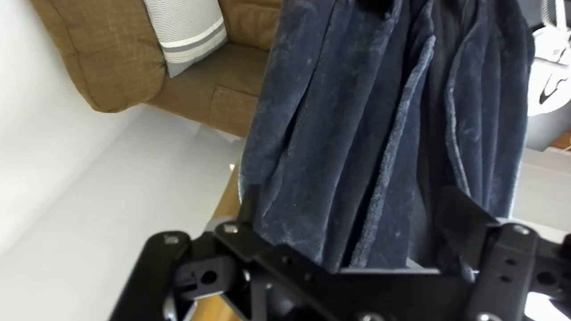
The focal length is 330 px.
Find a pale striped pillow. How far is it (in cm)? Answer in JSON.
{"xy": [188, 31], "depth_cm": 121.2}
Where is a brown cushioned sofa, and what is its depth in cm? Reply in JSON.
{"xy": [111, 57], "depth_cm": 115.7}
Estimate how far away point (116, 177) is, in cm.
156.6
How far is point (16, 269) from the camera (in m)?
1.294
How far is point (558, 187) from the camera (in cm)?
147.5
